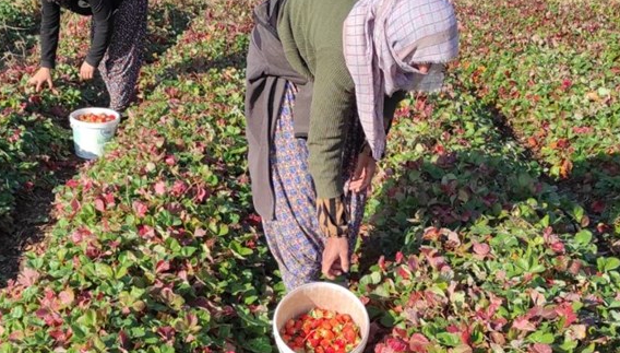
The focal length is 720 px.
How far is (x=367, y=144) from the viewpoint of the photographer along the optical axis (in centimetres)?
321

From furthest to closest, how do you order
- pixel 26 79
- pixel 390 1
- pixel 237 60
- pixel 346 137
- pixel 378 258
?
pixel 237 60 > pixel 26 79 > pixel 378 258 > pixel 346 137 > pixel 390 1

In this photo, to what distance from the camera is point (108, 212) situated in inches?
153

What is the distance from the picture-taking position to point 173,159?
451 centimetres

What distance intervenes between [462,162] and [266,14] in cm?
195

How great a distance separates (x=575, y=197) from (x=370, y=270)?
6.89ft

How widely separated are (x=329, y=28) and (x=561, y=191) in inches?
124

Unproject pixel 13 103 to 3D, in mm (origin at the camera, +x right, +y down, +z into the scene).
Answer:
(-2381, -586, 5551)

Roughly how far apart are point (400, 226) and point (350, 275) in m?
0.46

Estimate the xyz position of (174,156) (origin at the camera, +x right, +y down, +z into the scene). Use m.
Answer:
(-0.88, -0.13, 4.54)

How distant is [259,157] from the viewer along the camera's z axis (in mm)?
3313

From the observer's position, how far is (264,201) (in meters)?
3.37

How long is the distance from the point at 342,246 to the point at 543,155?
10.4ft

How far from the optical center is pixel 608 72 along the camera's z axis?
7.23 metres

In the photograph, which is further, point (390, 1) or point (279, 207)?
point (279, 207)

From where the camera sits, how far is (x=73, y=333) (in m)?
2.85

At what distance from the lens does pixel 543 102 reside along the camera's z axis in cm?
656

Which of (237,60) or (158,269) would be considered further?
(237,60)

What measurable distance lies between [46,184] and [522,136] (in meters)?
4.00

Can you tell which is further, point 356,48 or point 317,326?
point 317,326

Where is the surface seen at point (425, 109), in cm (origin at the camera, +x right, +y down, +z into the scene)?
(89, -53, 569)

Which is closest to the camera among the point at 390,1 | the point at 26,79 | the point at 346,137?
the point at 390,1

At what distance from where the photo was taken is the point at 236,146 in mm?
5041
